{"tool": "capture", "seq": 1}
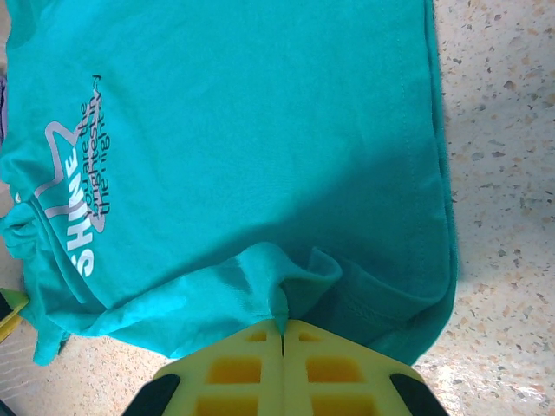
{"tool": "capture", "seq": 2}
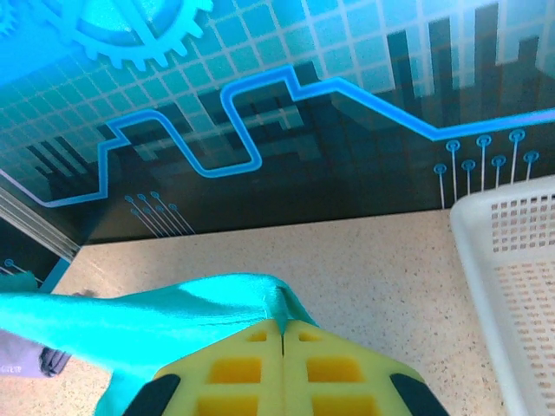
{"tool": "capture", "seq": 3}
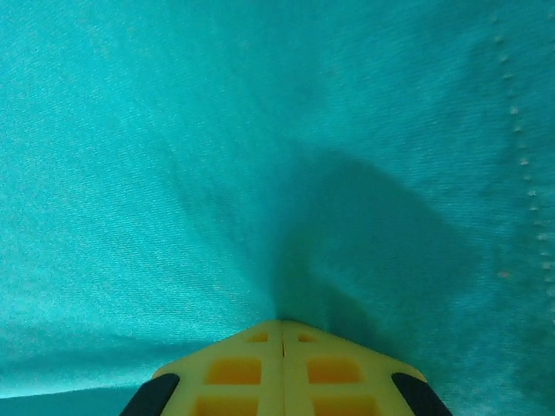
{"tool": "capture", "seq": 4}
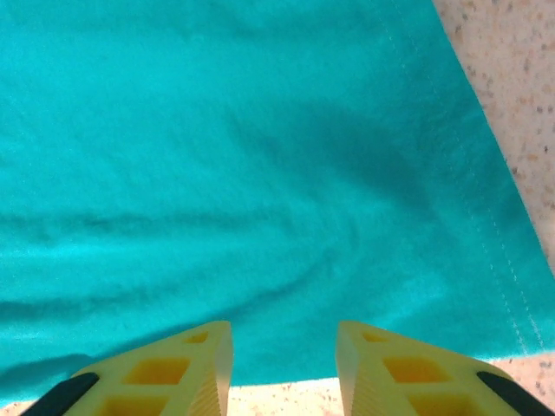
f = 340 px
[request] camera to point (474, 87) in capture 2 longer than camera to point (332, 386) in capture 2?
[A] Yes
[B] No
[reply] A
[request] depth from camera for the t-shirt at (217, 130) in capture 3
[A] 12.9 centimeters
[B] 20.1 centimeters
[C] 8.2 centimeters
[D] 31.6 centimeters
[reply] C
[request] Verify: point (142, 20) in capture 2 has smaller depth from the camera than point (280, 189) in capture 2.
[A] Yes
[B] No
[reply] A
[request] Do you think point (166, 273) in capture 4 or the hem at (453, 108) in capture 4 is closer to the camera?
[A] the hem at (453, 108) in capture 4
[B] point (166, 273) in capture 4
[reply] A
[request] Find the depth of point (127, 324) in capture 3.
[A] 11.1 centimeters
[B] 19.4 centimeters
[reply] A
